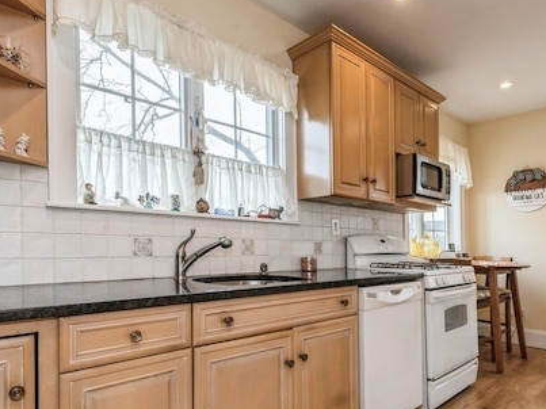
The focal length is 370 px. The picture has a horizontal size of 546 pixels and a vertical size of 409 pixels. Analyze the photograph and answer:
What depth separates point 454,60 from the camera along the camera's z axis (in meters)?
2.95

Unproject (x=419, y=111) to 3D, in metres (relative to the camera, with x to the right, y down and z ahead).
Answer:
(1.16, -0.72, 2.89)

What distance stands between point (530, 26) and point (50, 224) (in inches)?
120

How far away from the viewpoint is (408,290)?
79.5 inches

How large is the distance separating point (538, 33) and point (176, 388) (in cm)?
312

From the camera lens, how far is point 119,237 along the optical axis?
1.69 metres

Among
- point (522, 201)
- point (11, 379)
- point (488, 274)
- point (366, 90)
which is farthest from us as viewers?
point (522, 201)

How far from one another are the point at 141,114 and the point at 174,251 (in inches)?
27.1

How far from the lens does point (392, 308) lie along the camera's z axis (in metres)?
1.93

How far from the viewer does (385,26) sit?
2.53 m

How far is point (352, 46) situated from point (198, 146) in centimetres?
119

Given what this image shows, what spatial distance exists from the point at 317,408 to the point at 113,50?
1.90 meters

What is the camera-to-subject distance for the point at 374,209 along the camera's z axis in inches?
116

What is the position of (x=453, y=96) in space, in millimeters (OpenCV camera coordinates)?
(1818, -1068, 3681)

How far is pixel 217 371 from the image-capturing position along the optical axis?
1265mm

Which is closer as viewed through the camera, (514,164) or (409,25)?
(409,25)

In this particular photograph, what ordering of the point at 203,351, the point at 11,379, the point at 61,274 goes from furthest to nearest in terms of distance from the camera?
the point at 61,274
the point at 203,351
the point at 11,379

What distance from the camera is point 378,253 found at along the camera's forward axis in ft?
9.06

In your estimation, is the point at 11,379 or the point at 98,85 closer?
the point at 11,379

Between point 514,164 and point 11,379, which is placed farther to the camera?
point 514,164

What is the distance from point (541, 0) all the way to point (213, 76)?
2004mm

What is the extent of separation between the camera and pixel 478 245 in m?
4.18

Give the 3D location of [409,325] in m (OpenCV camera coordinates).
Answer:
(0.80, 0.71, 2.03)
